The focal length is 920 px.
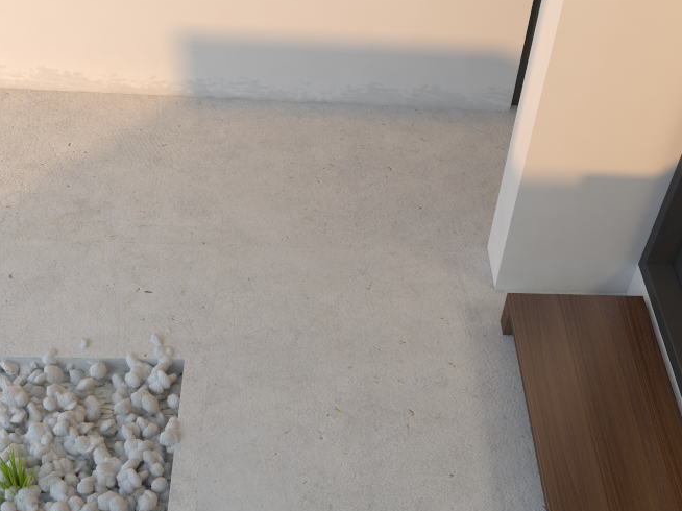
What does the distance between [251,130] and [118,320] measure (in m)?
0.85

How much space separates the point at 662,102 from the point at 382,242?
32.4 inches

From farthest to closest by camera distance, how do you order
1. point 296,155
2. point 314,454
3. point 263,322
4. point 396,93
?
point 396,93
point 296,155
point 263,322
point 314,454

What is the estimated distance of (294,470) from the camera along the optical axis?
1.97 m

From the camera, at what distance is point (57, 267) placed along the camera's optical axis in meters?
2.41

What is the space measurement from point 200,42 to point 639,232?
1.41m

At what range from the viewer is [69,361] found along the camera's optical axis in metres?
2.20

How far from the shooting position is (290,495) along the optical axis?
1925 millimetres

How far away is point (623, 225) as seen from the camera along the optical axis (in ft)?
7.50

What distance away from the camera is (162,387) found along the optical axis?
2.13m

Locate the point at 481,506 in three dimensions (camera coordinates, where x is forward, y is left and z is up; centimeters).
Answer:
(192, -30, -54)

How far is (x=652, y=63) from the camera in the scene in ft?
6.52

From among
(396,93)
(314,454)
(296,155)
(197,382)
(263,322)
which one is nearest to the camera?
(314,454)

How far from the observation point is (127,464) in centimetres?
196

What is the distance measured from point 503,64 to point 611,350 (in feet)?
3.71

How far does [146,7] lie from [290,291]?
0.98 meters

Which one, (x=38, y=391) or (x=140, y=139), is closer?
(x=38, y=391)

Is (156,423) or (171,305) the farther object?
(171,305)

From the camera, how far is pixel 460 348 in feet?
7.42

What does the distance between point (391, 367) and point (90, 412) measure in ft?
2.31

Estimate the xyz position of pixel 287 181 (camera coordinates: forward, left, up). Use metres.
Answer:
(2.71, 0.15, 0.21)

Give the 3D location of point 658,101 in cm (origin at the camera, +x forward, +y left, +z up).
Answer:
(205, -69, 33)

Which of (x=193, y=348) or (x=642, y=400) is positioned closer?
(x=642, y=400)
